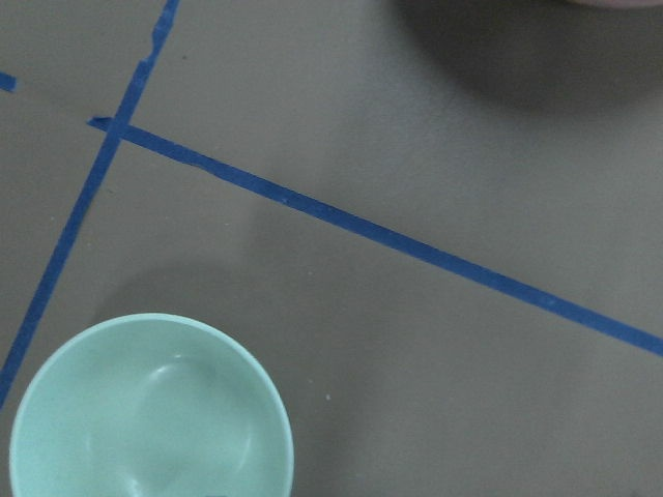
The z-distance from the camera to point 415,304 is 283 millimetres.
Point 10,416 sits 282 millimetres from the camera.
Along the camera's viewing axis, point 564,93 is 291 millimetres out.
Point 539,291 is farther from the camera than point 31,447 by 39 millimetres.
From the look of it, point 164,290 is 286 millimetres from the camera.
